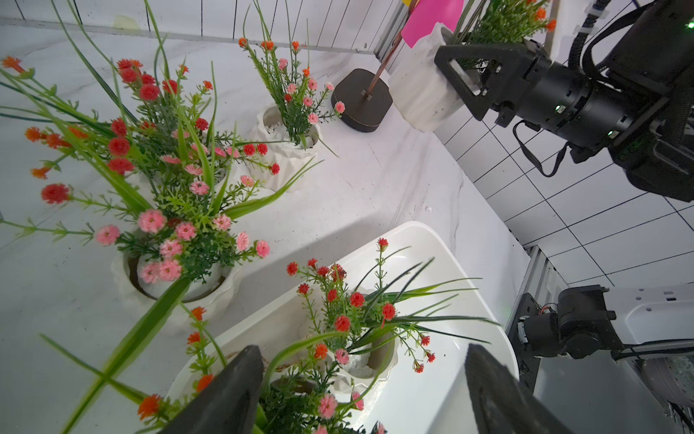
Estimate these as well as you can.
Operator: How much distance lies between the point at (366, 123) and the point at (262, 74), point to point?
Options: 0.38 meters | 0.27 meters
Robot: 0.27 meters
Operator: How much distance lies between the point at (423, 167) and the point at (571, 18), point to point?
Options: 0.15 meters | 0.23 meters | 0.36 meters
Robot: 0.36 meters
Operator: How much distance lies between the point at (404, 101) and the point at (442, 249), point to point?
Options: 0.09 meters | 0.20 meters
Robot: 0.20 meters
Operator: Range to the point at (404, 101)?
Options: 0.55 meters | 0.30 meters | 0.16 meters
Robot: 0.30 meters
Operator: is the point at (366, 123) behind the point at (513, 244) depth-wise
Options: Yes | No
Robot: No
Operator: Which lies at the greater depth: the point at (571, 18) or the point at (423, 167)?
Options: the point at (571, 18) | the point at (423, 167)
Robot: the point at (423, 167)
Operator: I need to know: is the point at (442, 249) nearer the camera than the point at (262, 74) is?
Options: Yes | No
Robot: No
